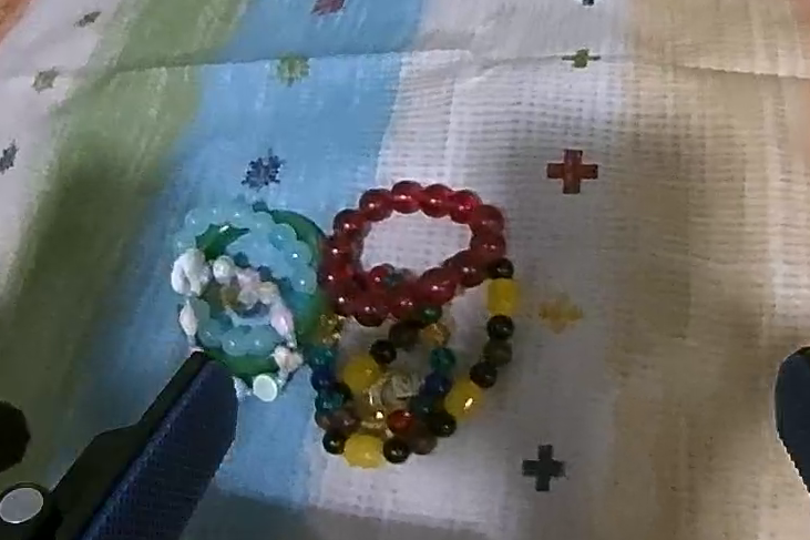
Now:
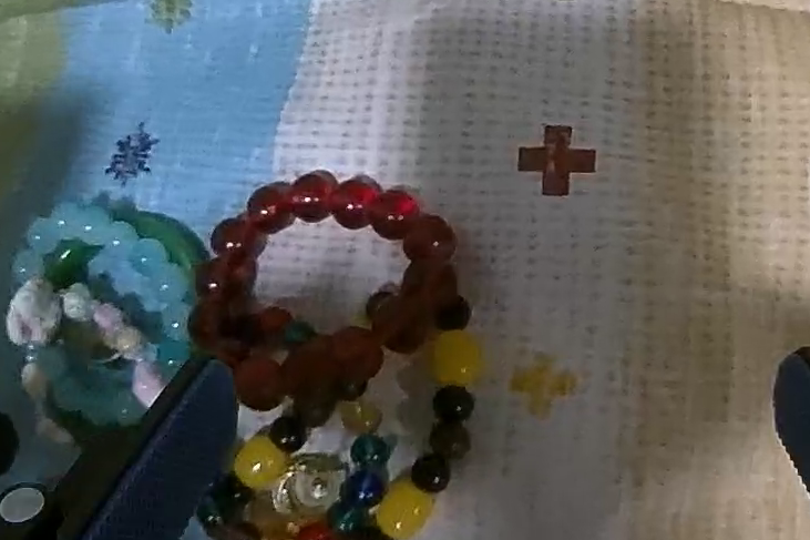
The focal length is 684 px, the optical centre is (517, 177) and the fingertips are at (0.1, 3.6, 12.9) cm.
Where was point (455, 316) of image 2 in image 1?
[502, 270]
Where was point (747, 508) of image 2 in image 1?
[702, 400]
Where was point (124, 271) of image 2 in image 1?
[263, 246]
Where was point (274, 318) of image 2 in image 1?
[377, 274]
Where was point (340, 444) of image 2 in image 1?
[421, 355]
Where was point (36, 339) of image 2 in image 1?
[193, 290]
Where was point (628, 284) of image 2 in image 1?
[619, 249]
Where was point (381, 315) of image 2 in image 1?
[452, 270]
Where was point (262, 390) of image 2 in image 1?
[367, 319]
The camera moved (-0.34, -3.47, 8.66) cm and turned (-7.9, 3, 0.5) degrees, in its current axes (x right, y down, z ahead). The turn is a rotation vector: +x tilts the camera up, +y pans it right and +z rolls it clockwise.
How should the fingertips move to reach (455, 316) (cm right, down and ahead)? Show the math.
In image 1: (502, 270)
Lens distortion: small
Corrected for the turn = (502, 270) rotated by (7.9, -3, -0.5) degrees = (467, 175)
Parallax in y = 175 - 316 = -141 px
Pixels from centre = 175 - 177 = -2 px
Depth = (focal length * move down - pixels from centre * move ahead) / parallax = (684 * (-3.47) - (-2) * 8.66) / (-141) = (-2373.48 - (-17.32)) / (-141) = -2356.16 / (-141) = 16.7 cm
Right of the camera = (x - centre x) * depth / focal length = (455 - 517) * 16.7 / 684 = -1.5 cm
Down from the camera = (y - centre y) * depth / focal length = (316 - 177) * 16.7 / 684 = 3.4 cm
From the fingertips = (right, down, depth) - fingertips = (-1.5, 3.4, 16.7) - (0.1, 3.6, 12.9) = (-1.6, -0.2, 3.8) cm
Between the fingers? no
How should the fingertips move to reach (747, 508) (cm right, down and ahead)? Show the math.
In image 1: (702, 400)
Lens distortion: too large to triangulate
Estimated depth: about 14.3 cm
Right of the camera: about 5.5 cm
Down from the camera: about 7.9 cm
From the fingertips = (right, down, depth) - fingertips = (5.5, 7.9, 14.3) - (0.1, 3.6, 12.9) = (5.4, 4.3, 1.4) cm
Between the fingers? no
